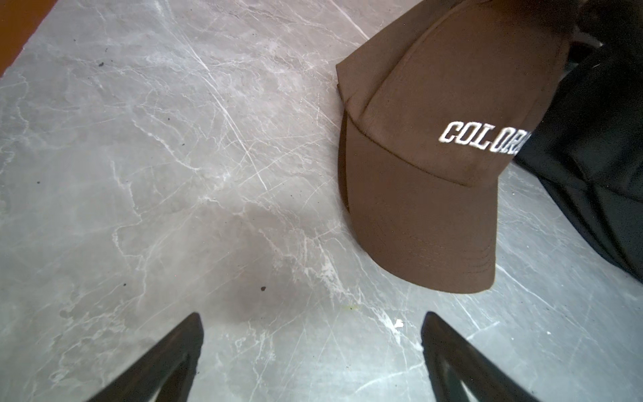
* **tool-frame planar TCP move to the brown COLORADO baseball cap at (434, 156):** right by 95 mm / up by 34 mm
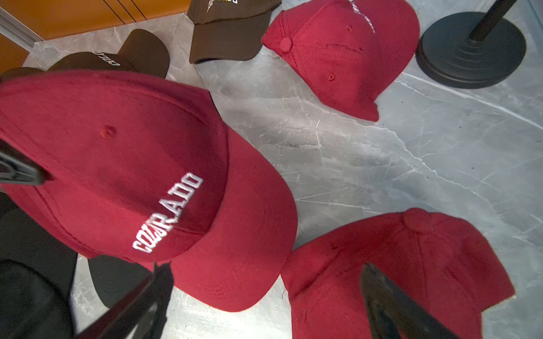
* **tool-frame planar TCP move to the black microphone stand at (470, 49):** right by 265 mm / up by 103 mm
